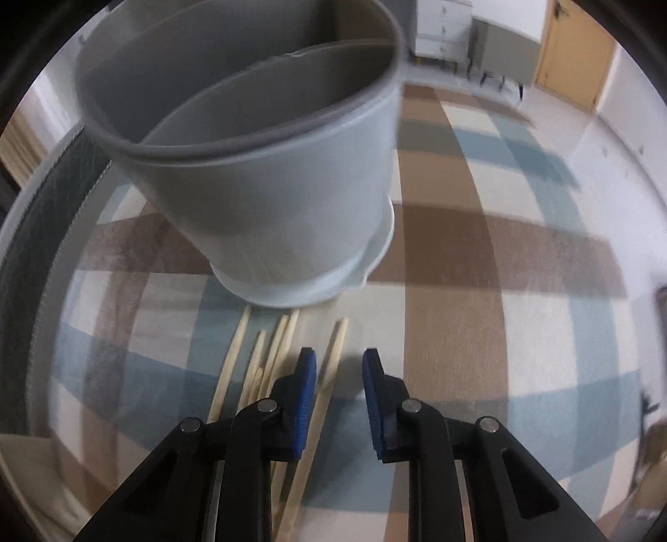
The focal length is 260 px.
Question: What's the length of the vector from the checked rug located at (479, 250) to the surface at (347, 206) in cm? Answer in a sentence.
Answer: The distance separating the checked rug located at (479, 250) and the surface at (347, 206) is roughly 11 cm.

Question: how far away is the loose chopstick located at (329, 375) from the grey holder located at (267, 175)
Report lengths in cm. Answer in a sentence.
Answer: The straight-line distance between the grey holder located at (267, 175) and the loose chopstick located at (329, 375) is 10 cm.

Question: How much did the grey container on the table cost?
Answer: Can't tell from the photo.

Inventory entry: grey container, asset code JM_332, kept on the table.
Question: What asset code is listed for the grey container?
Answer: JM_332

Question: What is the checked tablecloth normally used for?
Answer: It is used to cover and protect a table.

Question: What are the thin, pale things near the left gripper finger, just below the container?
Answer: They are thin, light-coloured sticks that look wooden.

